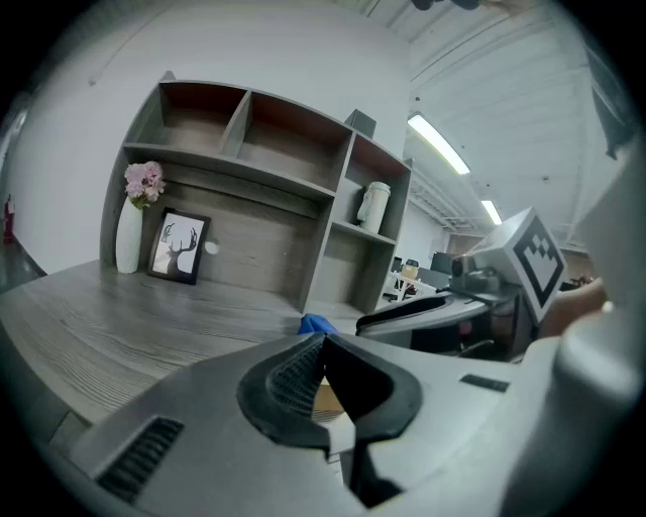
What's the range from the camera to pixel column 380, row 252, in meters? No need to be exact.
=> 0.54 m.
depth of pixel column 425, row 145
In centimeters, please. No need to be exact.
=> 180 cm.
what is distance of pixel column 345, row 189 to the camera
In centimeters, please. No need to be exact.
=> 52 cm.
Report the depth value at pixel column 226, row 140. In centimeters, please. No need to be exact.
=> 27 cm.
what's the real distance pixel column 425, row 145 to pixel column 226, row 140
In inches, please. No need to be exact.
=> 111 in.
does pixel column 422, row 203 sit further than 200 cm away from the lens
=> Yes.
